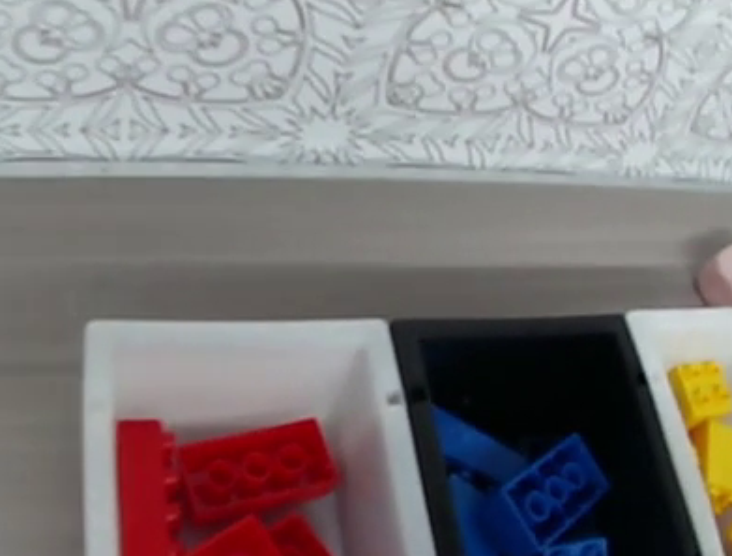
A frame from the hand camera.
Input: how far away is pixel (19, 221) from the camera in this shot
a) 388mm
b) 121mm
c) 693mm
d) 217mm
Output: a) 388mm
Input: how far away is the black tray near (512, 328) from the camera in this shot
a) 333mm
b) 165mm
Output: a) 333mm
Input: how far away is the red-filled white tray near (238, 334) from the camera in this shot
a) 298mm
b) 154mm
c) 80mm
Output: a) 298mm
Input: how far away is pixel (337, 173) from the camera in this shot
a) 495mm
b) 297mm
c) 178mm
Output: a) 495mm
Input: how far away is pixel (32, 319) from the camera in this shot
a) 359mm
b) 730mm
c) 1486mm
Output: a) 359mm
